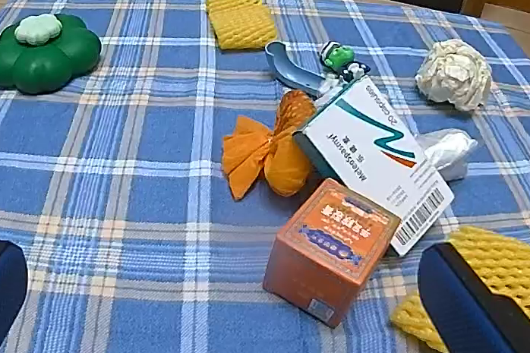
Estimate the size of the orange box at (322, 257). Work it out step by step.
True size ≈ 6.1 cm
Edge pixels: (295, 305), (359, 194)
Size in the image = √((359 − 295)² + (305 − 194)²) = 128 px
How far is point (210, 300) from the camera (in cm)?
21.7
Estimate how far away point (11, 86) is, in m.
0.34
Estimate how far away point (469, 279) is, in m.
0.09
